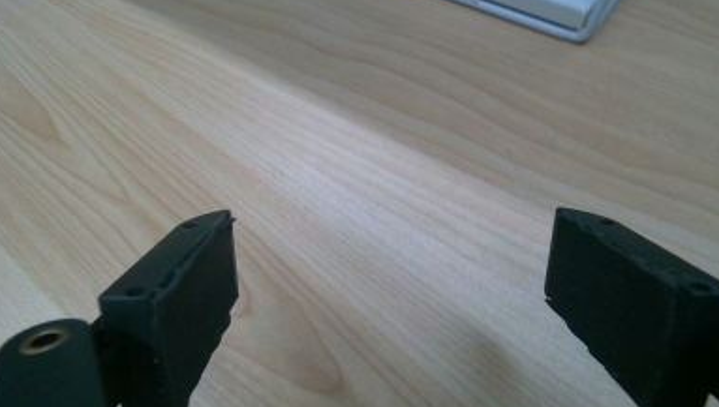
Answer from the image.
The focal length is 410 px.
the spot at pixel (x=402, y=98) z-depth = 173 millimetres
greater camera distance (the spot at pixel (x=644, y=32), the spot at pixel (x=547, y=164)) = the spot at pixel (x=644, y=32)
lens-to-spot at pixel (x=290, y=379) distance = 116 millimetres
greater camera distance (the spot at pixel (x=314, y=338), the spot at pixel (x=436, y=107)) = the spot at pixel (x=436, y=107)
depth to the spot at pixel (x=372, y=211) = 144 millimetres
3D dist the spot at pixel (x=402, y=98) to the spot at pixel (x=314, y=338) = 104 millimetres
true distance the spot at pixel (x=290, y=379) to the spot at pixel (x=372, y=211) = 61 millimetres
